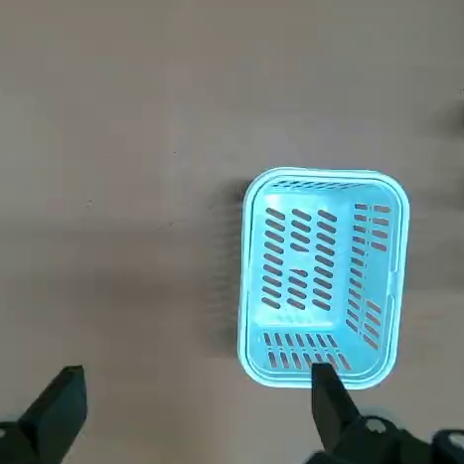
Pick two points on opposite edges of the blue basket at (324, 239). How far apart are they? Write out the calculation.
Actual size ≈ 19.9 cm
Edges: (241, 275), (402, 282)
Apparent size = √((402 - 241)² + (282 - 275)²) = 161 px
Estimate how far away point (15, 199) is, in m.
0.605
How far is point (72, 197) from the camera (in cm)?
60.6
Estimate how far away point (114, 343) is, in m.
0.630
